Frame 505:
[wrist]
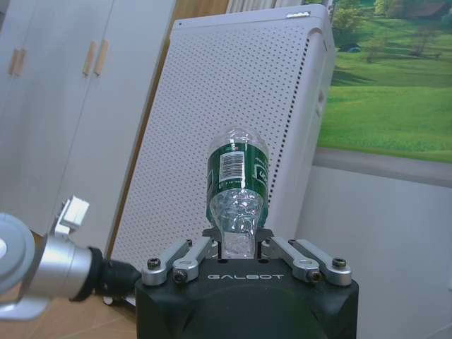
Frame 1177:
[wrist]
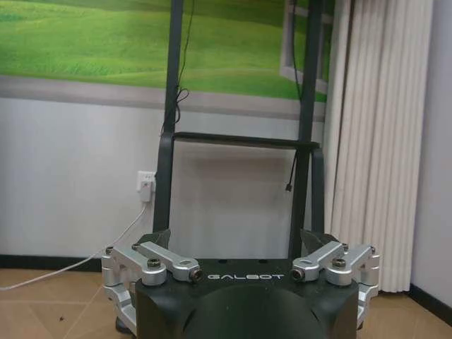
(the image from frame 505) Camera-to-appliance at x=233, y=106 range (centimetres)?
82.3

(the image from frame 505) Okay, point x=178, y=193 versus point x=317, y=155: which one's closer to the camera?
point x=178, y=193

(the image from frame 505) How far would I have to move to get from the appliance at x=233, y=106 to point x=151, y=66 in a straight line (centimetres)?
45.3

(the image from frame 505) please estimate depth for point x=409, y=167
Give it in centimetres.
101.2

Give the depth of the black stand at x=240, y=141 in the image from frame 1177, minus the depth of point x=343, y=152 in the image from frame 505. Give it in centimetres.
-28.2

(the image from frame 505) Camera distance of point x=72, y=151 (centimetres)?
123.0

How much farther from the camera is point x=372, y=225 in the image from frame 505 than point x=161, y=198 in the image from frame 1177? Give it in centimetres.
18.3

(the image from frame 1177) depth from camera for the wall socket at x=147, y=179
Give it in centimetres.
111.5

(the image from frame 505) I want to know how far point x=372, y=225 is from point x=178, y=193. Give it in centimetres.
74.1

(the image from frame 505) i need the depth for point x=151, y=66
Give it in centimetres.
107.2

